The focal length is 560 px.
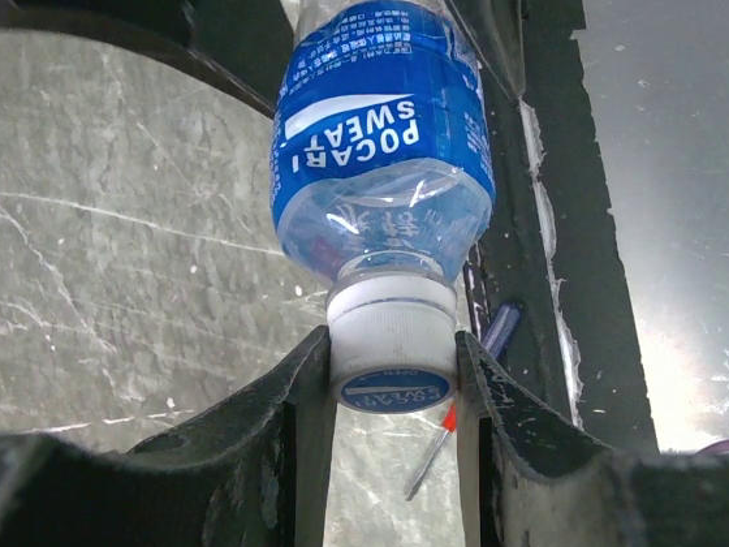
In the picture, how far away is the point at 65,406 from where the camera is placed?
1.658 feet

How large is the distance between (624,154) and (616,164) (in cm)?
1.0

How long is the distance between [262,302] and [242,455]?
0.406 metres

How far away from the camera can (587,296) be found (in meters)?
0.406

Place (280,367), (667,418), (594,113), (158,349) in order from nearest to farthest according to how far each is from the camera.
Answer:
(280,367)
(667,418)
(594,113)
(158,349)

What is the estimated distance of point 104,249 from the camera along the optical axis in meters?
0.513

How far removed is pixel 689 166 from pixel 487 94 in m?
0.164

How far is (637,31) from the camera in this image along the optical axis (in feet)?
1.372

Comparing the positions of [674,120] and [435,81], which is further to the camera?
[674,120]

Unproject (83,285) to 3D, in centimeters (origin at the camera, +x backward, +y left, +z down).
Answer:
(-51.4, 24.2, 1.1)

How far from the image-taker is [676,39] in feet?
1.346

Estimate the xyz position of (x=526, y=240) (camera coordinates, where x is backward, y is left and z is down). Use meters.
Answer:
(-0.422, -0.125, -0.026)

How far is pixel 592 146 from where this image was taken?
41.7cm

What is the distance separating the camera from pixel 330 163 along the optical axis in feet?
0.461

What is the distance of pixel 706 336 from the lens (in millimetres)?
384

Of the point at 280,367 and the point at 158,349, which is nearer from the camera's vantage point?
the point at 280,367

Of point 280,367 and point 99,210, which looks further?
point 99,210

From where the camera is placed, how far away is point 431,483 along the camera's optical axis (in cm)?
42.3

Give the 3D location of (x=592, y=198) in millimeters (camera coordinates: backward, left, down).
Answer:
(-412, -174, -57)

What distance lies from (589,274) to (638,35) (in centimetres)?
19.2

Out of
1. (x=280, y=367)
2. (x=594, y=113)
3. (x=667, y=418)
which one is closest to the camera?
(x=280, y=367)

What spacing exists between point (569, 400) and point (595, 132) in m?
0.206

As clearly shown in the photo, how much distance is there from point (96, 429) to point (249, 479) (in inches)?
19.03
